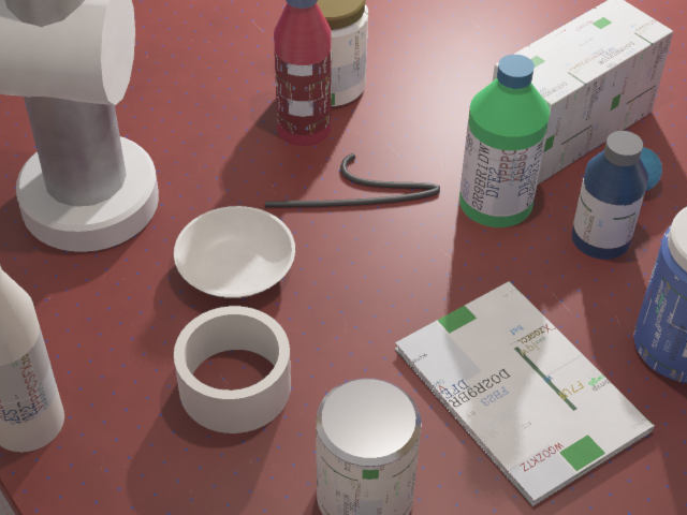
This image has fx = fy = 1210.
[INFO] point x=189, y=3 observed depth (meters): 1.343
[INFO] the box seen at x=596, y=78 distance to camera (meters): 1.109
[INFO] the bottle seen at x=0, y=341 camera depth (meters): 0.853
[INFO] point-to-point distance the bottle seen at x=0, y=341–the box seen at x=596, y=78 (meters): 0.581
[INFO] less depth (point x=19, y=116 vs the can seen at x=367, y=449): can seen at x=367, y=449
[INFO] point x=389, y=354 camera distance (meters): 1.025
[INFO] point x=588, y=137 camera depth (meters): 1.171
